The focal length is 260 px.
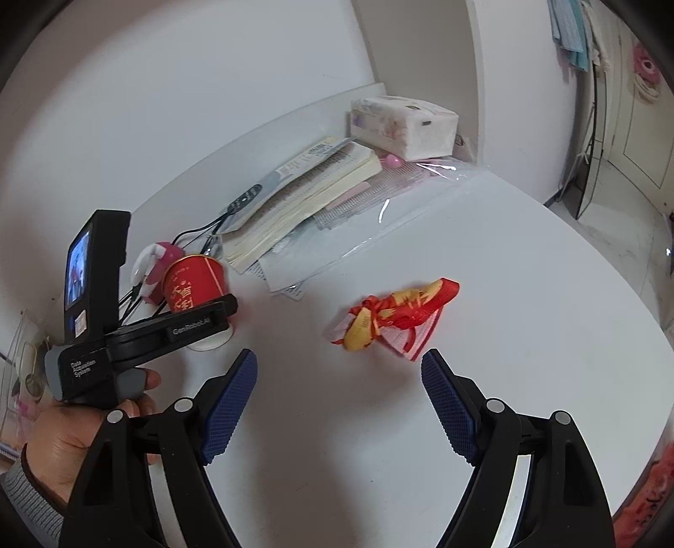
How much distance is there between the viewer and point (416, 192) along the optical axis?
28.2cm

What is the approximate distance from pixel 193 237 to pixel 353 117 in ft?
0.966

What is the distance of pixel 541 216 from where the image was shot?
0.713ft

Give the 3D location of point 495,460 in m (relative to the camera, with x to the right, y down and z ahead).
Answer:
(0.045, 0.049, 0.050)

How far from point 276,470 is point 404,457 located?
0.313 ft

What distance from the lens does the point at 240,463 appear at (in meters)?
0.166

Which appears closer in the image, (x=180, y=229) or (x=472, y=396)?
(x=472, y=396)

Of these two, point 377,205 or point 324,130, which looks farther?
point 324,130

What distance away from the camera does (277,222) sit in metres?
0.268

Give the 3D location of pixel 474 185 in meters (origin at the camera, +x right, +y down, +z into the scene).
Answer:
(0.170, -0.123, 0.270)

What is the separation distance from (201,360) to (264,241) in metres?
0.143

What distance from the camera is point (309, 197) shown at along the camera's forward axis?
26.3 centimetres

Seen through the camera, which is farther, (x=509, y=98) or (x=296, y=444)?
(x=509, y=98)

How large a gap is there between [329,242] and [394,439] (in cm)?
19.9

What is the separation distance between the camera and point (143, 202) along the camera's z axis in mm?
289

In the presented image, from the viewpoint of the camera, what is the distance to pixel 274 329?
9.15 inches

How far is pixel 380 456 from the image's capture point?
5.89 inches

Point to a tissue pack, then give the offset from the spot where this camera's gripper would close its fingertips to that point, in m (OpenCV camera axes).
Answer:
[405,122], offset (0.075, -0.216, 0.109)
